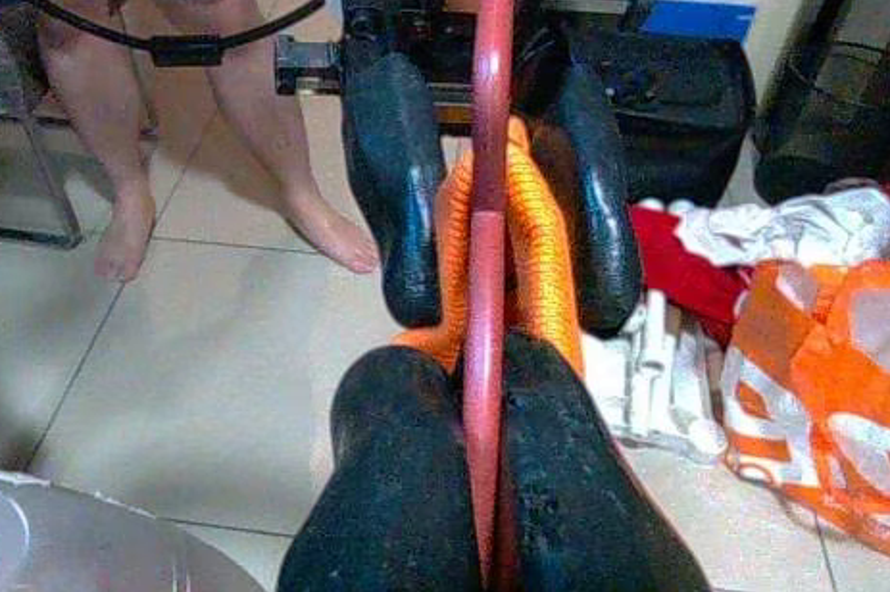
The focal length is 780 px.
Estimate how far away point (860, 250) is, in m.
1.126
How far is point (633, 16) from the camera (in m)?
0.176
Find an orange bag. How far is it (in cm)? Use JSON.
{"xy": [869, 385], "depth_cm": 83.6}
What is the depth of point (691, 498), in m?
1.040
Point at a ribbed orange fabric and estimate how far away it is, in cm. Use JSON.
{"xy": [544, 308], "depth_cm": 11.5}
